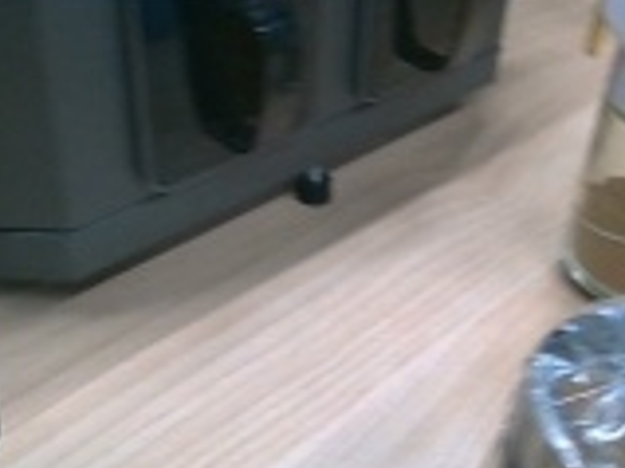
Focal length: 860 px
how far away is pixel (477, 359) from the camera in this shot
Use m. The depth is 0.306 metres.
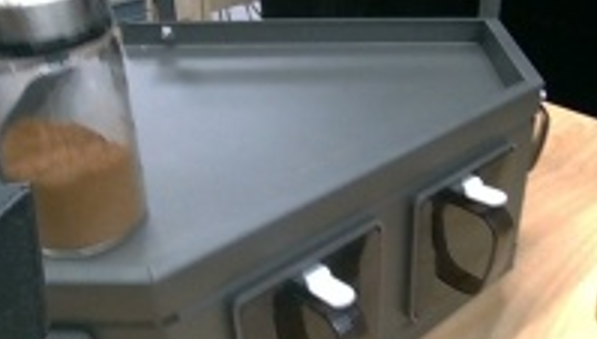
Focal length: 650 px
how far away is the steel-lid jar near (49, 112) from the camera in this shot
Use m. The depth is 0.231 metres.
